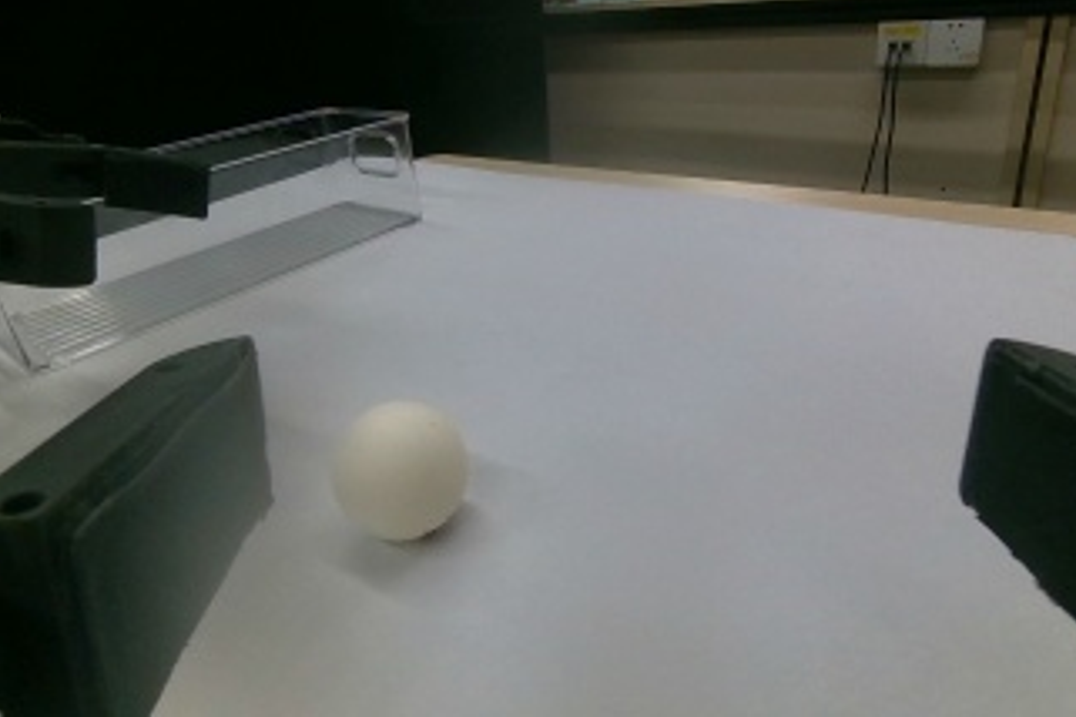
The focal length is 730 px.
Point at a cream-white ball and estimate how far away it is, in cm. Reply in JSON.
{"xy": [400, 460], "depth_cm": 19.9}
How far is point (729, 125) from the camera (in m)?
1.664
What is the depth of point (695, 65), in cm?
166.2
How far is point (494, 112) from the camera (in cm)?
122.6
